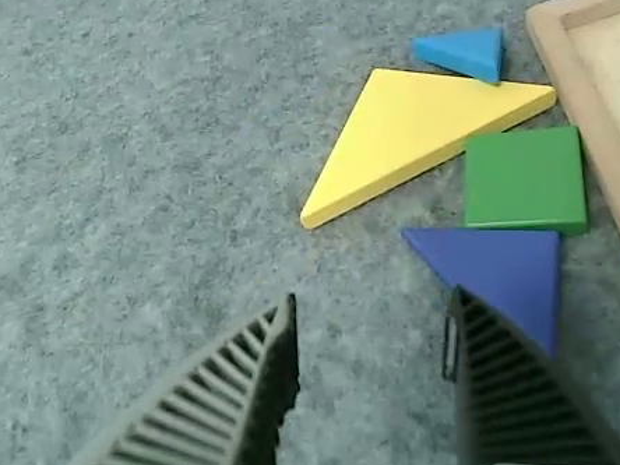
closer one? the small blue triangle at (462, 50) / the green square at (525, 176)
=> I'd say the green square.
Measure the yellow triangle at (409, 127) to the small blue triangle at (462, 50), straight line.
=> 3.2 cm or so.
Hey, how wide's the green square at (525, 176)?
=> The green square at (525, 176): about 3.4 cm.
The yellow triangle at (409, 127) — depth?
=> The camera is 20.7 cm from the yellow triangle at (409, 127).
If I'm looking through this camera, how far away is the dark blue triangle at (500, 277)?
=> That's 16.6 cm.
